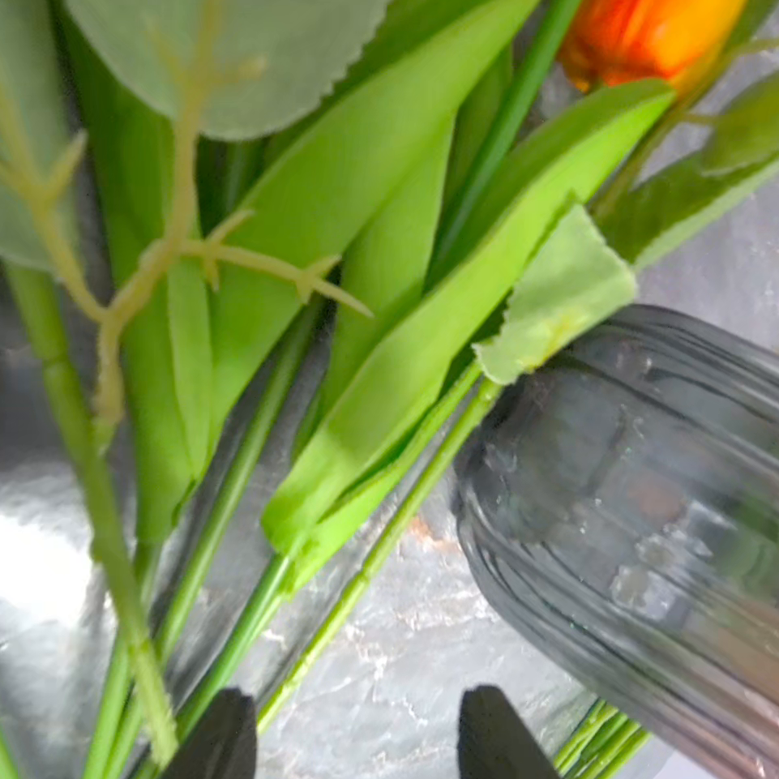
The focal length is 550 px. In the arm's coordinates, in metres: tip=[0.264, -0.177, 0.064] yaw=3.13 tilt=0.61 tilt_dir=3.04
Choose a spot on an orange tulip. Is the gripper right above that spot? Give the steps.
Orange tulip: at (658, 13)
Spot straight below the gripper: (231, 543)
Gap right in the image ≈ 0.080 m
Gap up in the image ≈ 0.100 m
Image right, in the arm's axes = (cos(yaw), sin(yaw)) = (cos(3.13), sin(3.13)) = (-1.000, 0.012)
Image up, in the arm's axes = (-sin(yaw), cos(yaw)) = (-0.012, -1.000)
Move = gap right * image right + gap up * image up = 0.080 * (-1.000, 0.012) + 0.100 * (-0.012, -1.000) = (-0.081, -0.099) m
New position = tip + move = (0.264, -0.177) + (-0.081, -0.099) = (0.183, -0.276) m
Length of the move = sqrt((-0.081)^2 + (-0.099)^2) = 0.128 m
Lined up (within 0.02 m)? 0.128 >= 0.02, so no
